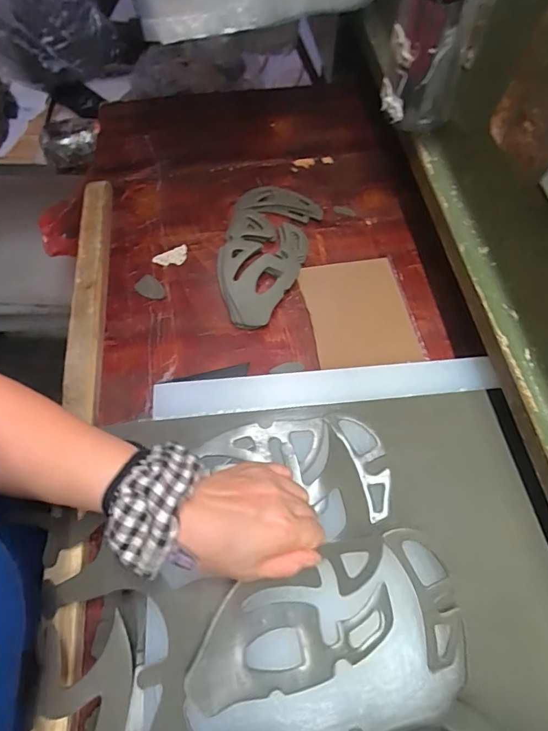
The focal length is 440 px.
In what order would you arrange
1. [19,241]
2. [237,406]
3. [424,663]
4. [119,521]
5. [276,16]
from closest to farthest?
[119,521]
[424,663]
[237,406]
[276,16]
[19,241]

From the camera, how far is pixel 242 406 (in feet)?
1.378

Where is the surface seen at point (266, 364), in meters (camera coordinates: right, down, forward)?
(-0.009, -0.003, 0.486)

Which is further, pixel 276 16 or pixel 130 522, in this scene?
pixel 276 16

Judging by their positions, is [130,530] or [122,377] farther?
[122,377]

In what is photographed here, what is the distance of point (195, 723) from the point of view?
0.309m

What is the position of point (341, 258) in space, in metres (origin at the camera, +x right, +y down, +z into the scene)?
(0.085, -0.138, 0.549)

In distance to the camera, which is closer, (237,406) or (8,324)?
(237,406)

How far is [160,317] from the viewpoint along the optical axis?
0.511m

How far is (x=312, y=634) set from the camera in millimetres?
340

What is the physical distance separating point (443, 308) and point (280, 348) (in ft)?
0.651

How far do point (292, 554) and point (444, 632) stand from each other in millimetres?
122

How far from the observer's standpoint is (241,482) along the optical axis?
0.337 meters

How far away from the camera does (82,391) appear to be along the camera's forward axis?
44.7cm

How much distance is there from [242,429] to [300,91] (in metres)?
0.605

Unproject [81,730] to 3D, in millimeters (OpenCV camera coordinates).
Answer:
(-148, 278, 349)

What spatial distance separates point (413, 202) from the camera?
1.919ft

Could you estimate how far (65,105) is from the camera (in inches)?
38.68

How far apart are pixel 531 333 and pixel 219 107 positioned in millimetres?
568

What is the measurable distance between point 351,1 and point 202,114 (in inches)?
10.38

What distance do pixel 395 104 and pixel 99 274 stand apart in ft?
1.234

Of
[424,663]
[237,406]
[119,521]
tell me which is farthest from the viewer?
[237,406]

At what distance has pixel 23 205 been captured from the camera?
1.304m
